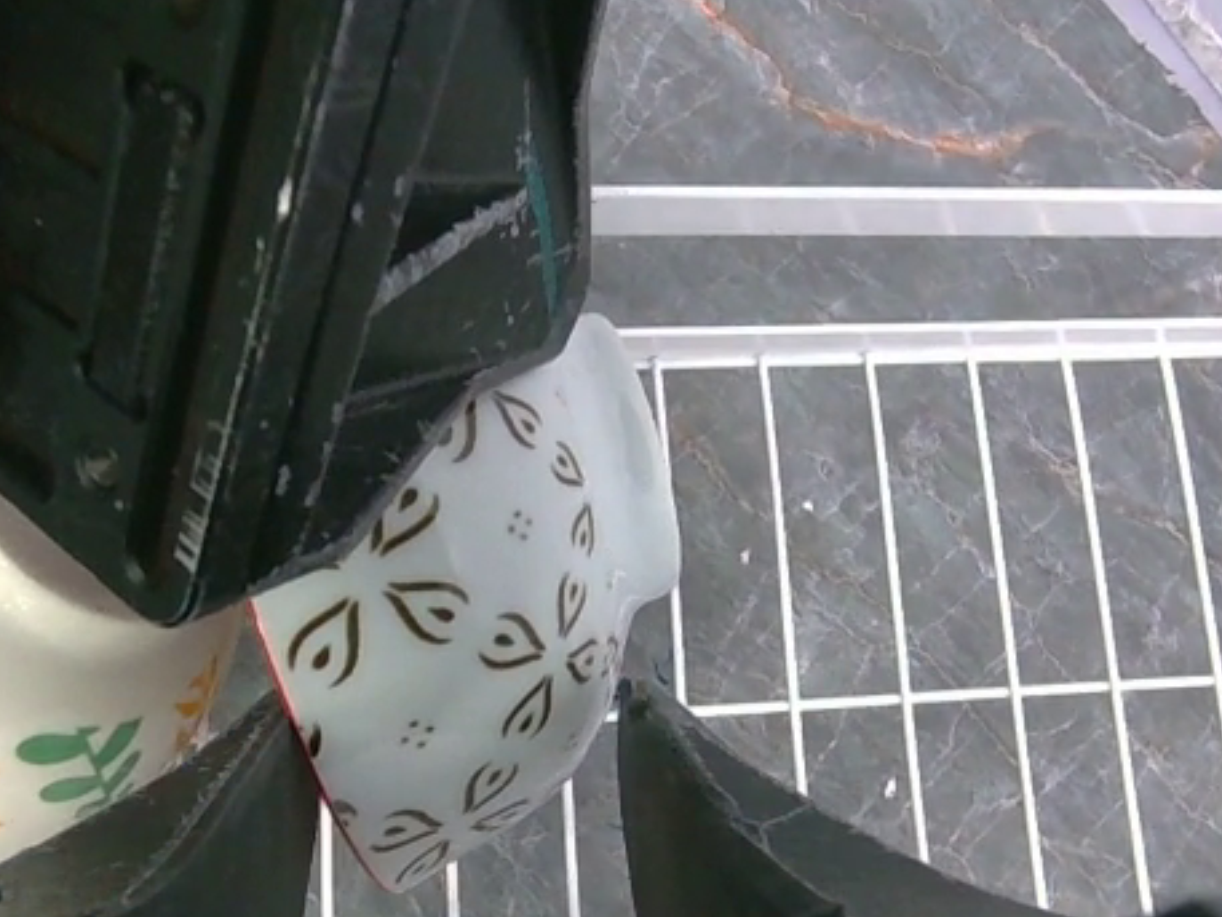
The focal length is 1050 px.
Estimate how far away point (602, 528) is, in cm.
13.5
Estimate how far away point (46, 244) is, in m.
0.07
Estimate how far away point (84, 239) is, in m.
0.07
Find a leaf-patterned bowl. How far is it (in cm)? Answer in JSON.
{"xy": [447, 659], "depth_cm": 12.5}
